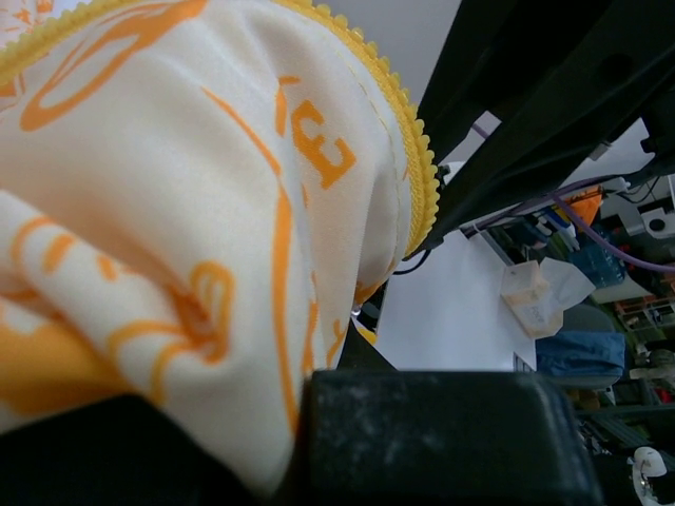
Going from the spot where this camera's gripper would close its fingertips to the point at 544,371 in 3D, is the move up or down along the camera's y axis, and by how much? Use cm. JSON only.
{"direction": "down", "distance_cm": 41.6}

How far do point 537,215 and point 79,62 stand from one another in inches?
42.14

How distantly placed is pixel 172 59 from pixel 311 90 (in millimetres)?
24

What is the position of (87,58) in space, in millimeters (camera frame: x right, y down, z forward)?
(-40, -31, 65)

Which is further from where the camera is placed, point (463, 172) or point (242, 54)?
point (463, 172)

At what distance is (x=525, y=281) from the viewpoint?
859 mm

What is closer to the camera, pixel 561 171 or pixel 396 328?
pixel 561 171

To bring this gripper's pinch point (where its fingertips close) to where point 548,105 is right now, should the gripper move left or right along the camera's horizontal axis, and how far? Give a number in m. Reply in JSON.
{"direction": "right", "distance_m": 0.066}

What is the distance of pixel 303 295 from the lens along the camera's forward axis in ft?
0.222

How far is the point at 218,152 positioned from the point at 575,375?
169.4 cm

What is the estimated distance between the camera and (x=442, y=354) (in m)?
0.645

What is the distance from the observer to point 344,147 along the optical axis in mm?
79

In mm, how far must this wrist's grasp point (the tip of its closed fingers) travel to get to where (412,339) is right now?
479

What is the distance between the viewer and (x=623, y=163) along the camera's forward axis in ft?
1.338

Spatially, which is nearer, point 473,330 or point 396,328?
point 396,328

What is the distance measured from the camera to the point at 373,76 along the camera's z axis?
0.089 metres

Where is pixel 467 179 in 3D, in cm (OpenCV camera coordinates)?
(4.0, -2.3, 13.0)

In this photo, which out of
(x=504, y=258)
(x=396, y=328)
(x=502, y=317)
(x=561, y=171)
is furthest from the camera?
(x=504, y=258)

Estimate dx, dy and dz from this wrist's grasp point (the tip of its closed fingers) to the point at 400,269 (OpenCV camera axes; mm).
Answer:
(97, 6, 488)

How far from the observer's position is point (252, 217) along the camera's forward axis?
63 millimetres

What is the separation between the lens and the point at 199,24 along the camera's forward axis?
0.068 metres

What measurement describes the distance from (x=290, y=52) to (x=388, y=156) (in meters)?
0.029

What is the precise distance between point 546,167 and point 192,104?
136 millimetres

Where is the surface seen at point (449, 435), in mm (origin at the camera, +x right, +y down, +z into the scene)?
(8, 14, 31)

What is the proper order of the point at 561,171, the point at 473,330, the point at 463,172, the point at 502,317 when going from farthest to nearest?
the point at 502,317
the point at 473,330
the point at 561,171
the point at 463,172

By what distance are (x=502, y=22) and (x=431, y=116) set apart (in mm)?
32

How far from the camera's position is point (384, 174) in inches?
3.50
